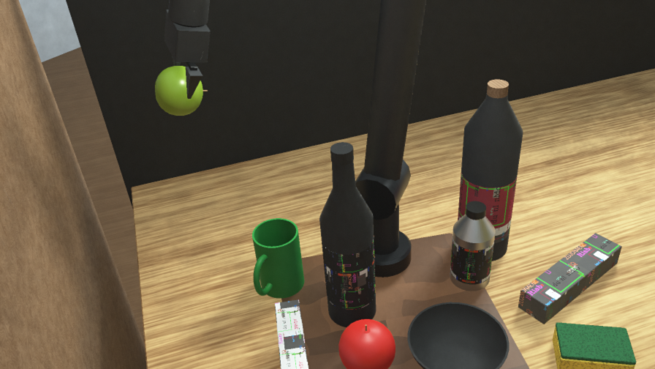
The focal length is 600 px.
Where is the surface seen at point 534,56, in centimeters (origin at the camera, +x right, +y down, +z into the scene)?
(49.8, -30.7, 143.0)

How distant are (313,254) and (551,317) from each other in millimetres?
405

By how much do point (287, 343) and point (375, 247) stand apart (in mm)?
265

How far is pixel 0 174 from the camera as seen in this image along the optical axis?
0.710 m

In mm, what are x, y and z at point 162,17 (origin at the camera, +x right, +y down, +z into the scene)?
(-308, -313, 1113)

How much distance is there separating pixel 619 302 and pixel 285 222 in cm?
53.8

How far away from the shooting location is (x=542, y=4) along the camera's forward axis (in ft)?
4.455

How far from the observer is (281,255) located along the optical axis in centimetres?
92.7

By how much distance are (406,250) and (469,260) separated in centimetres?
11.7

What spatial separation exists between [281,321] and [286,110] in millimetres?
594

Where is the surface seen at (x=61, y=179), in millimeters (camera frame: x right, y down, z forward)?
(-463, -8, 1033)

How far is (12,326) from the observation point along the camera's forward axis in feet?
2.057

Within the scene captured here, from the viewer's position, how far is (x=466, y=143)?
92.1 cm

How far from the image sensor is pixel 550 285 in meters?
0.909

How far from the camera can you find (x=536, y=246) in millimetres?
1039

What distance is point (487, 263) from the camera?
3.073 feet

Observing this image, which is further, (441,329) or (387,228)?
(387,228)

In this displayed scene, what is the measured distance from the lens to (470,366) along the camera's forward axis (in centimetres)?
83.9

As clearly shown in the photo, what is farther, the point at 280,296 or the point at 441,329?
the point at 280,296

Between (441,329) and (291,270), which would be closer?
(441,329)

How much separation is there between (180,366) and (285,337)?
0.193 m
